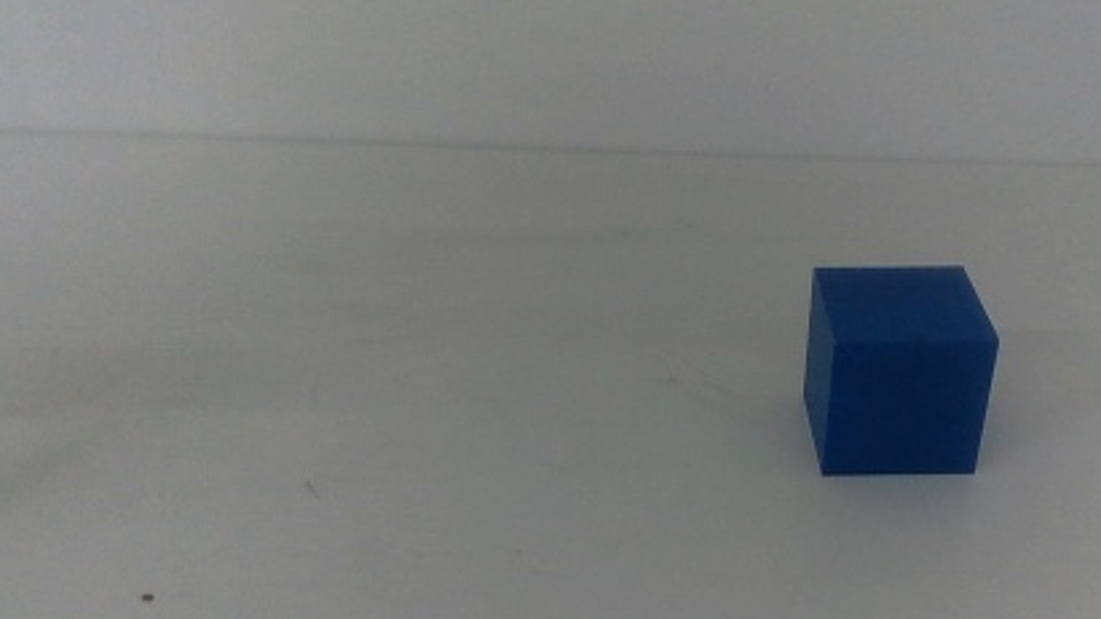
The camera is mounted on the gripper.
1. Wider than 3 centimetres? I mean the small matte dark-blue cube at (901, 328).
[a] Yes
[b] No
a
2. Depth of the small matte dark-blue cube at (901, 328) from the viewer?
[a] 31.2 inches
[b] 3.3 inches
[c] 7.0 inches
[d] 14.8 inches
d
